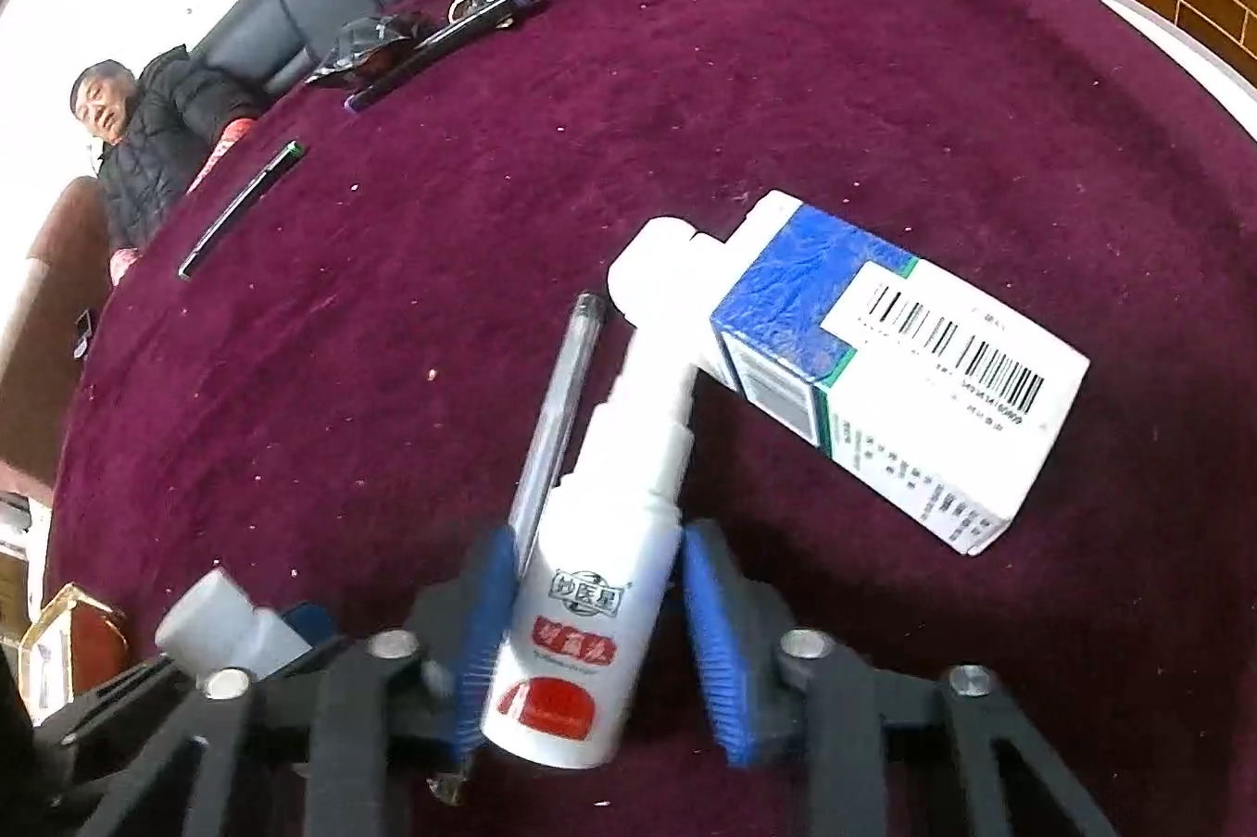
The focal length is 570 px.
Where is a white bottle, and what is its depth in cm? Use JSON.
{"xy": [599, 568], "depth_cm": 10.6}
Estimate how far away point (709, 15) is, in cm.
20.3
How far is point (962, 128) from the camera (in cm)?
13.3
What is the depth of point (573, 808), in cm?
11.1
